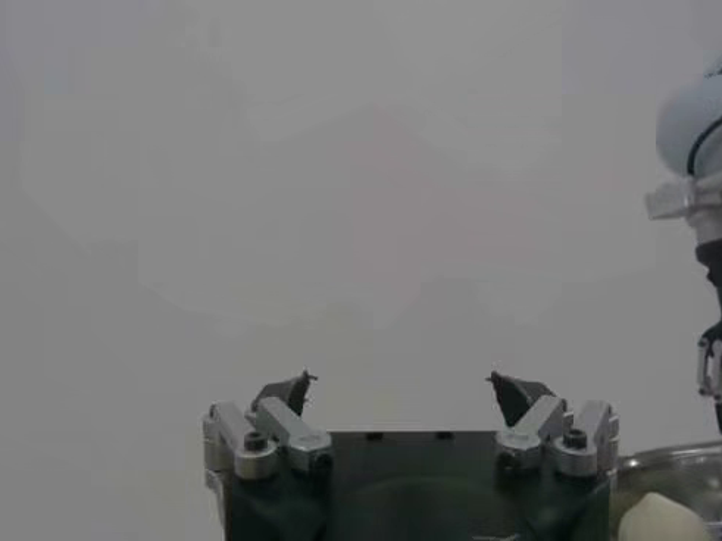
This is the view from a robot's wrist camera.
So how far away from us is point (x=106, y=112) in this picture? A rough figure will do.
That's 64 centimeters.
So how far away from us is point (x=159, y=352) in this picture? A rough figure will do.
That's 61 centimeters.
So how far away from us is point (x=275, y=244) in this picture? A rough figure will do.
That's 63 centimeters.
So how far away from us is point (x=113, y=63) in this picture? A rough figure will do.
That's 65 centimeters.
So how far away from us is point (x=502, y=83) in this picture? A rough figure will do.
That's 69 centimeters.
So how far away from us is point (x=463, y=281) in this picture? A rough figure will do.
That's 65 centimeters.
